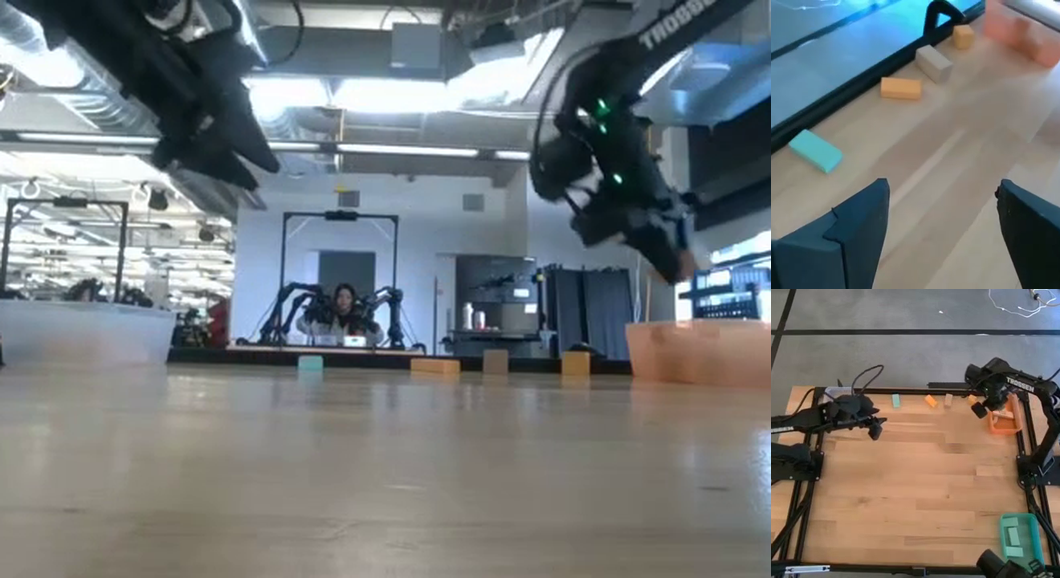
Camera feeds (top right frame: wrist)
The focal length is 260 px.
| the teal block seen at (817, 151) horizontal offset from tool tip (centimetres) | 13.7 left |
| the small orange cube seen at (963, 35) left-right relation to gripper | right |
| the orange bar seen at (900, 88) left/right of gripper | left |
